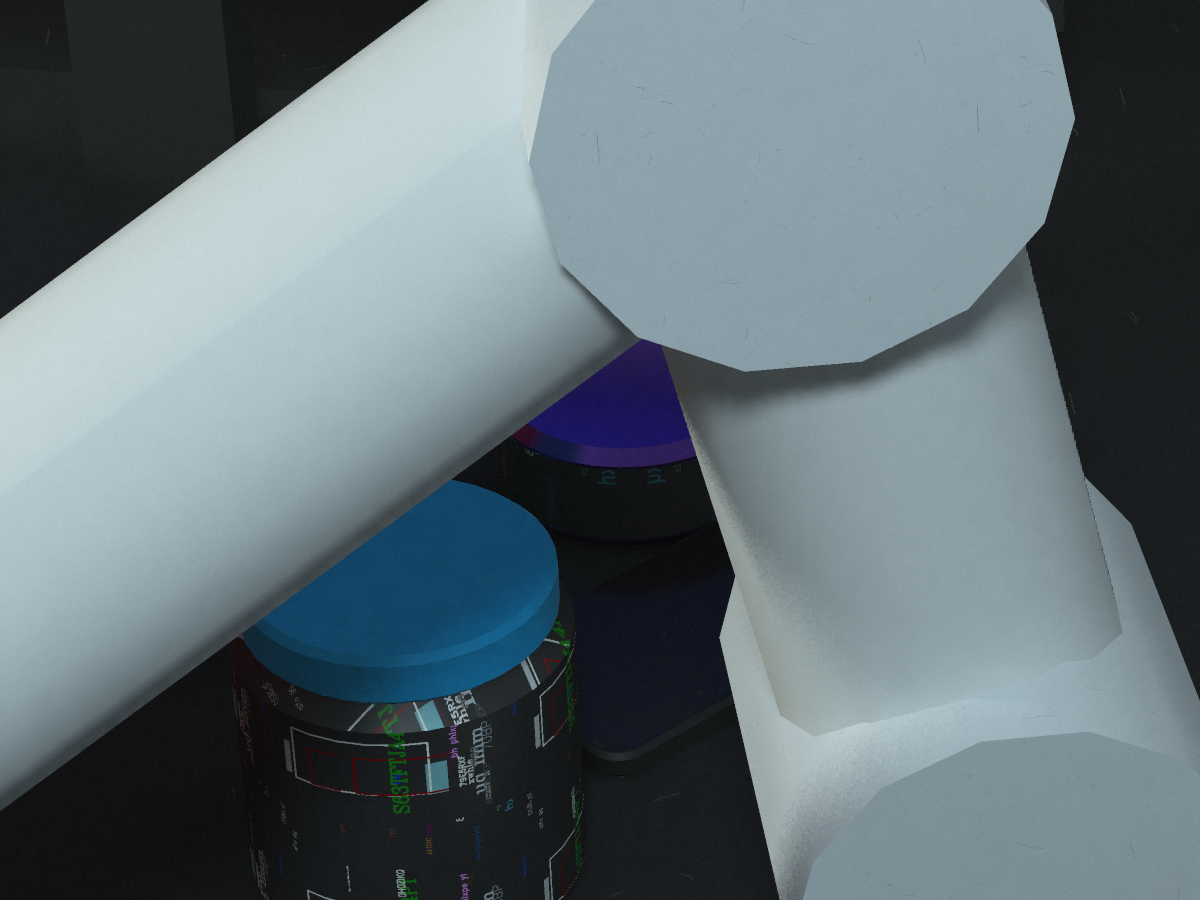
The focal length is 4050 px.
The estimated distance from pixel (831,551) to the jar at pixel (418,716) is 206 mm.
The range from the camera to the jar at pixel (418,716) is 1011 mm.
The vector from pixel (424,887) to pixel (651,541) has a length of 198 mm.
